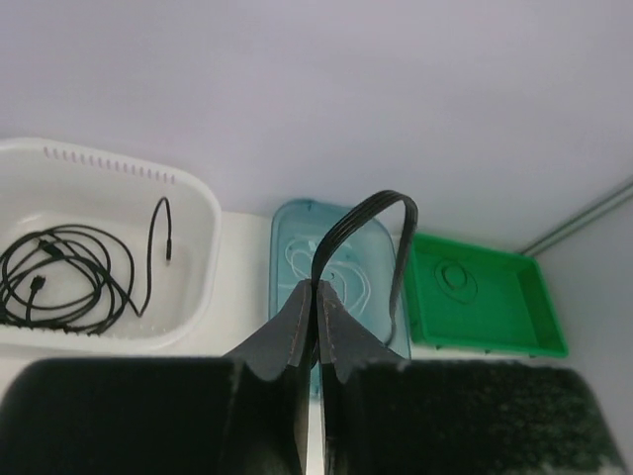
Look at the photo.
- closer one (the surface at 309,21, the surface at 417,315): the surface at 309,21
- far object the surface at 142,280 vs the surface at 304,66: the surface at 142,280
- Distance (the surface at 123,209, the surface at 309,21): 441 millimeters
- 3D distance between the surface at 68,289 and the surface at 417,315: 627 millimeters
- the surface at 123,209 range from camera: 680 millimeters
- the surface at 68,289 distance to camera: 624 millimeters
